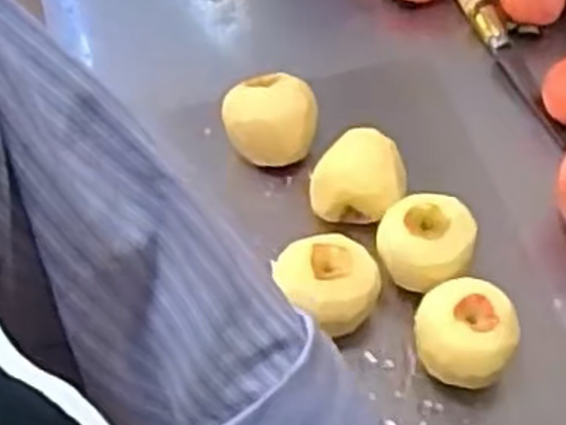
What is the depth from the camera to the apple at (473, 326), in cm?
60.8
